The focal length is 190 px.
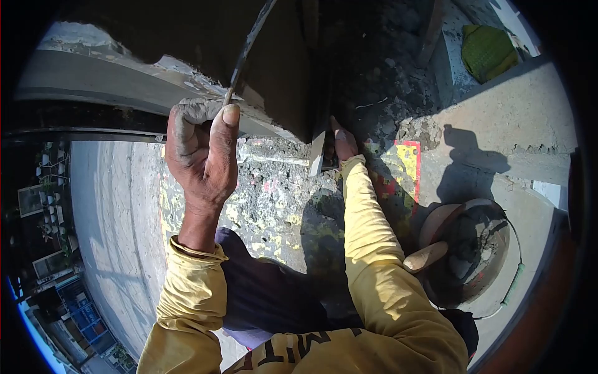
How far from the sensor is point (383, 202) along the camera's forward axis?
507 millimetres

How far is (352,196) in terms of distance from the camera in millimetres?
390

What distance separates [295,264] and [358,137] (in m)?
0.45

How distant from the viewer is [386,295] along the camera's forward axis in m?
0.22

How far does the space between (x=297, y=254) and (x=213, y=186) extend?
49.1cm

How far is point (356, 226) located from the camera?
0.36m

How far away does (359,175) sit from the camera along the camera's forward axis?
396 millimetres

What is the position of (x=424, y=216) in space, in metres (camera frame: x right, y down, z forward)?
(0.396, 0.060, 0.463)

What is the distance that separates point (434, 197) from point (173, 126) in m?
0.62

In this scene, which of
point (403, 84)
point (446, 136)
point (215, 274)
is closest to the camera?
point (215, 274)

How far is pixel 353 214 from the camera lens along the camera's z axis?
371 millimetres

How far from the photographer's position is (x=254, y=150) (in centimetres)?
58.6

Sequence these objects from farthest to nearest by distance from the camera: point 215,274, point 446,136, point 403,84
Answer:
point 403,84, point 446,136, point 215,274

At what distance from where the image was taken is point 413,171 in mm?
465

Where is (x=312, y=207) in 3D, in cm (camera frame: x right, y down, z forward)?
(6.3, 3.5, 57.1)

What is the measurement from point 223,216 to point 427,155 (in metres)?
0.72

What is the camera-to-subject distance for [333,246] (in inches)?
22.22

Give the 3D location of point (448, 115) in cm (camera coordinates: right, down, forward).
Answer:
(42.2, -21.5, 34.6)

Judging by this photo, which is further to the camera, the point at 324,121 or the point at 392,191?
the point at 392,191

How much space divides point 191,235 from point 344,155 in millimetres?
351

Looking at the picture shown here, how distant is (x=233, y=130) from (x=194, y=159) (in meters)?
0.04

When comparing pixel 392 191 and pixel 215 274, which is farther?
pixel 392 191
